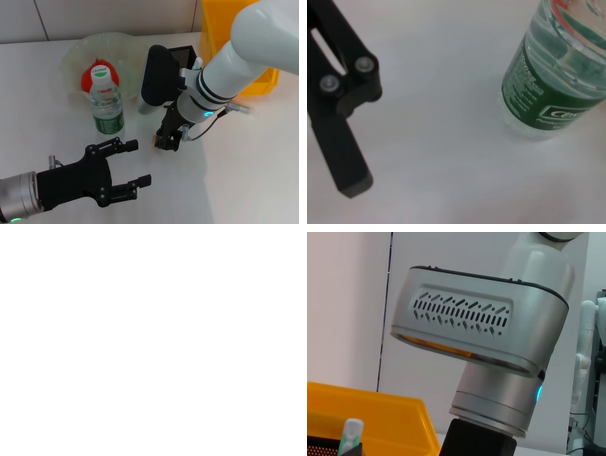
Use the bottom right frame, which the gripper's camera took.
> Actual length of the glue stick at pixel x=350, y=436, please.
1.1 inches
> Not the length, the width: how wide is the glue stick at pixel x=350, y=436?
0.6 inches
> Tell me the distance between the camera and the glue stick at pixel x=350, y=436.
13.3 inches
